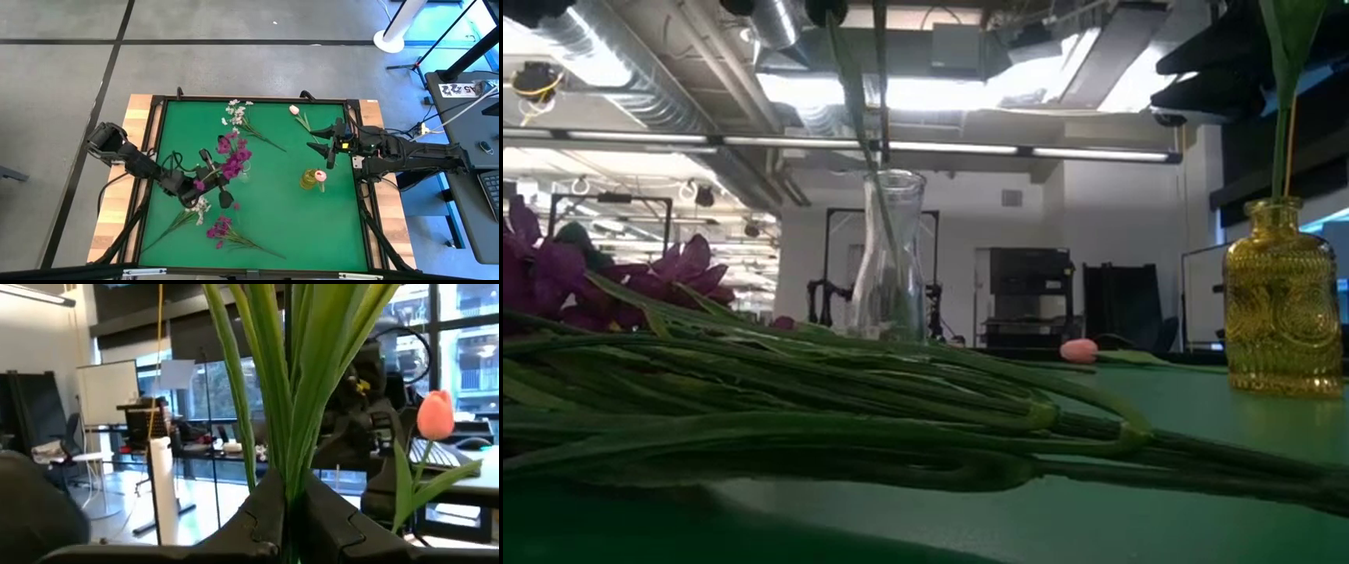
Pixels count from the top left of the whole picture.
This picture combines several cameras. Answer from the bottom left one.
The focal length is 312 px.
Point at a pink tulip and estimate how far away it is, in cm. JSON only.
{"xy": [435, 413], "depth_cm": 30.2}
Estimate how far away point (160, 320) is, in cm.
393.2
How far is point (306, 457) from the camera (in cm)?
9.5
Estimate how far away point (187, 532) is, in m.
2.778
